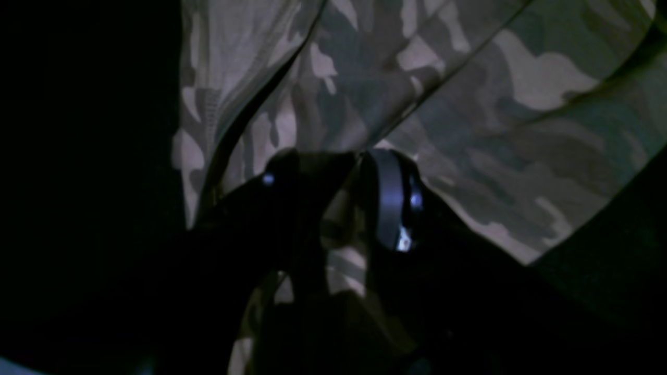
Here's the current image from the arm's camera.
What's the z-distance of the spot at (x=487, y=190) from the camera? In inches, please. Just the number.
Answer:
4.7
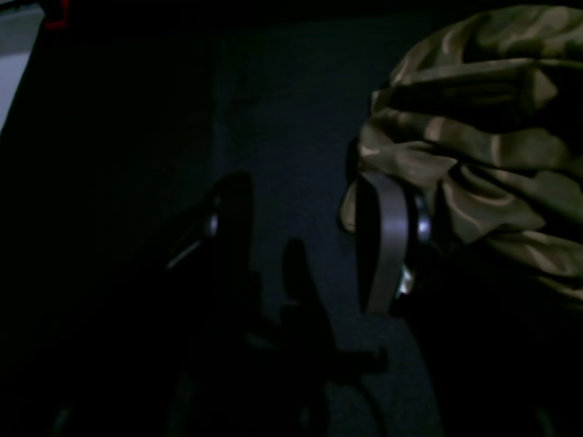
What's the z-distance of the spot at (x=172, y=155) from the camera? In inches, please. Just the number.
Answer:
13.0
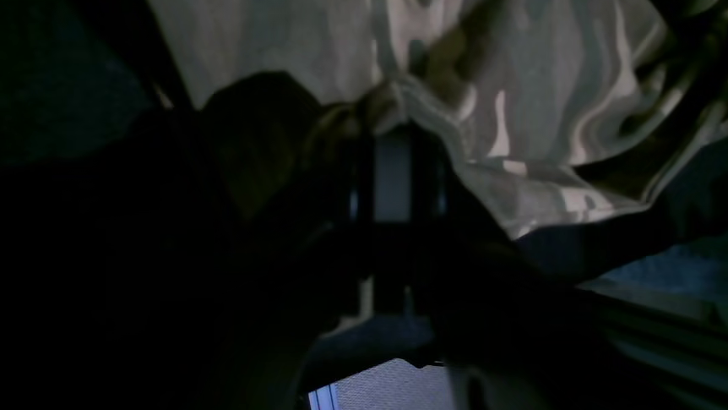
What's the z-distance of the spot at (x=2, y=0) from the camera? In inches, please. Just the number.
Answer:
4.9
